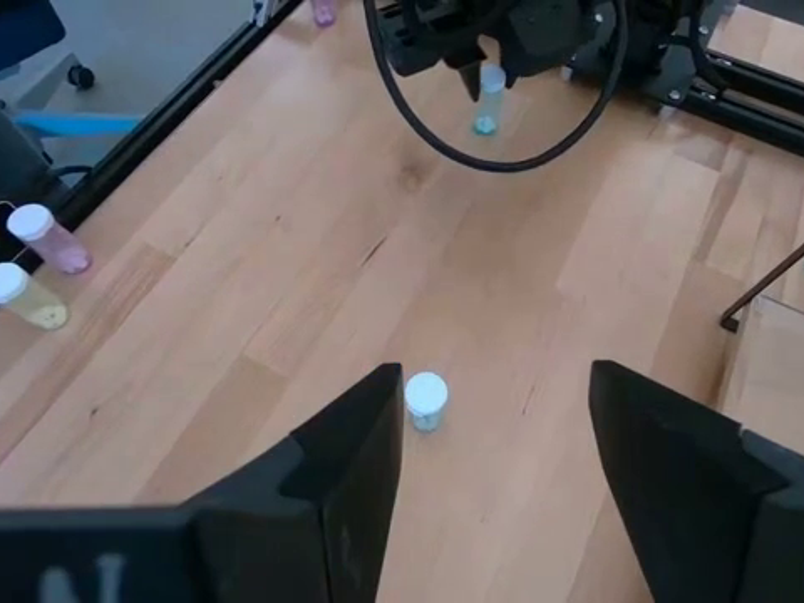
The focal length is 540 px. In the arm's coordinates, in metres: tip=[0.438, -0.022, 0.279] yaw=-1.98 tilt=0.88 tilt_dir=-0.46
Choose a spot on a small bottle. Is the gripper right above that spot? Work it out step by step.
Small bottle: at (36, 226)
Spot straight below the gripper: (445, 535)
Error right in the picture ~ -0.297 m
Error up in the picture ~ 0.193 m
Picture right, in the arm's axes = (cos(yaw), sin(yaw)) = (cos(-1.98), sin(-1.98)) = (-0.398, -0.917)
Picture up, in the arm's axes = (-sin(yaw), cos(yaw)) = (0.917, -0.398)
Move = error right * picture right + error up * picture up = -0.297 * (-0.398, -0.917) + 0.193 * (0.917, -0.398) = (0.295, 0.196) m
Target = tip + move = (0.438, -0.022) + (0.295, 0.196) = (0.733, 0.174) m
Distance to move = sqrt(0.295**2 + 0.196**2) = 0.354 m
Lined up (within 0.02 m)? 0.354 >= 0.02, so no
